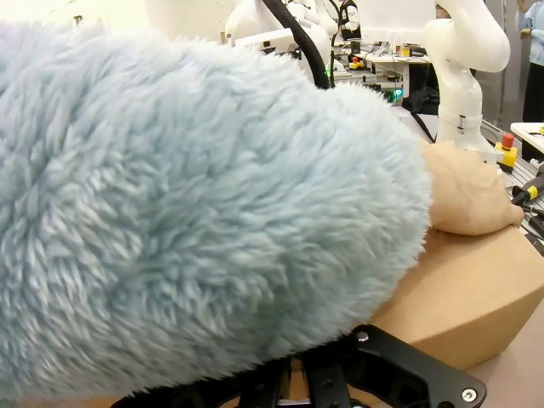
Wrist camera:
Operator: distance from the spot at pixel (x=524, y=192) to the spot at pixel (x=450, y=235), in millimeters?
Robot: About 572 mm, straight-line.
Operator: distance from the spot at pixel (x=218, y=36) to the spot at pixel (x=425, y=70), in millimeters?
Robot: About 3550 mm, straight-line.
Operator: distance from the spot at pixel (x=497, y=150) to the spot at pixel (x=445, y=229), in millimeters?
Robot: About 759 mm, straight-line.
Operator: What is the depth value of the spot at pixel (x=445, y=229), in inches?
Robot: Somewhere near 7.5 in.
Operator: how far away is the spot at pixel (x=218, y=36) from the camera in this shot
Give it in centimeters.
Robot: 432.3 cm from the camera.
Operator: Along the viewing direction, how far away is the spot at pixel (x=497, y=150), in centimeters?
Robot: Depth: 70.4 cm.
